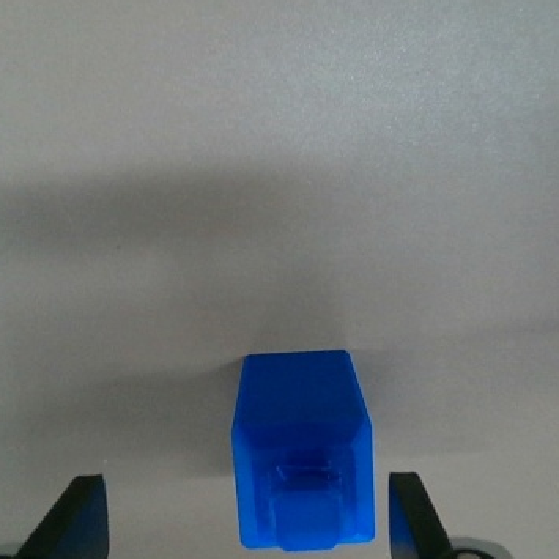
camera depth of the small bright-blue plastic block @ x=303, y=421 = 195 millimeters
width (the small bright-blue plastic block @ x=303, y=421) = 44 millimeters
